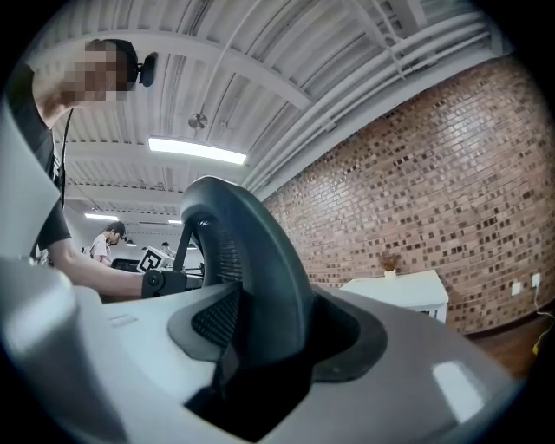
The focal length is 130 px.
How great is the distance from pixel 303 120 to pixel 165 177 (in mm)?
3175

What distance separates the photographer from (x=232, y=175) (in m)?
2.961

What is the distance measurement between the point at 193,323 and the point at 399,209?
1807 millimetres

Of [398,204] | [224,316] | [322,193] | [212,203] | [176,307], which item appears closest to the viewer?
[176,307]

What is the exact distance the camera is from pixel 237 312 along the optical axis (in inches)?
3.42

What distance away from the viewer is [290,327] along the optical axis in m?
0.072

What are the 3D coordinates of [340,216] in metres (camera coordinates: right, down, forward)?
(0.902, -0.067, 1.769)

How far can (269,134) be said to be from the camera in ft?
7.127

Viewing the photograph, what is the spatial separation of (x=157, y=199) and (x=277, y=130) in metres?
3.545

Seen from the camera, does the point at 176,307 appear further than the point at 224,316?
No

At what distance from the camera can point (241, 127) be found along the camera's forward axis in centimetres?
193.4

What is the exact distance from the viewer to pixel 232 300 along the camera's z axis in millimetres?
83

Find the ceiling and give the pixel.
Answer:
(259, 69)

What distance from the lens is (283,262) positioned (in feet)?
0.256

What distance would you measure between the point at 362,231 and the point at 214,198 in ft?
5.978

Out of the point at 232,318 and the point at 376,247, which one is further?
the point at 376,247

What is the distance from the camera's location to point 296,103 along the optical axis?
5.040 feet

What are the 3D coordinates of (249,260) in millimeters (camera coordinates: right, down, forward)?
(-20, 28, 89)
